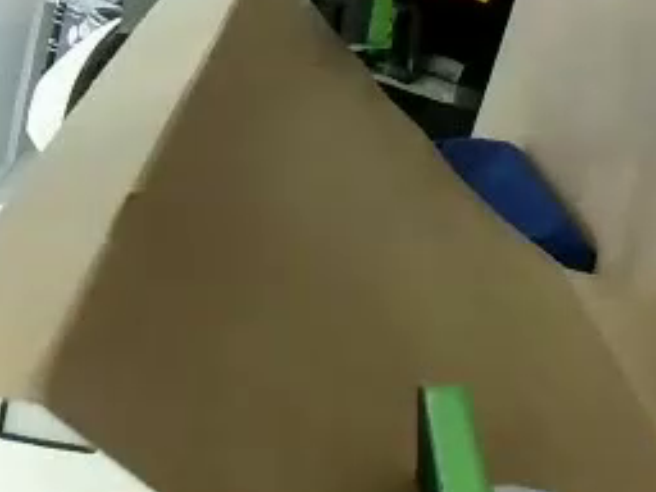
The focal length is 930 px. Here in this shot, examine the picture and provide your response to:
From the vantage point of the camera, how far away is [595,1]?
610 mm

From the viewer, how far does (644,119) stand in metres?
0.507

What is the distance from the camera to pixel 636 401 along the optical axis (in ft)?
0.924

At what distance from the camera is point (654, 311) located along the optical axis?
0.359 meters

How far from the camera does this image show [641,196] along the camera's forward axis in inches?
19.44

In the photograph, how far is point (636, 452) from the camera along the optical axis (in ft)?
0.821

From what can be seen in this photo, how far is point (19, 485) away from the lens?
106.2 cm

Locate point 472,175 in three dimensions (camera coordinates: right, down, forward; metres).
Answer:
(0.101, -0.048, 0.640)

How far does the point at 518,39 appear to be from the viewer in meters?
0.766

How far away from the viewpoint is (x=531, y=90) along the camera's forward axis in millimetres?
710
